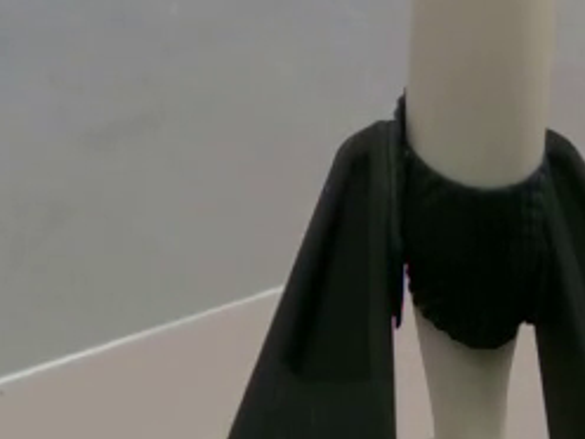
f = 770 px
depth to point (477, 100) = 0.084 metres
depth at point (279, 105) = 0.598 metres
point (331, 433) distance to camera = 0.069 metres
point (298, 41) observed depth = 0.581 metres
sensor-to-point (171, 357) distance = 0.634 metres
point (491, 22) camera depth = 0.081 metres
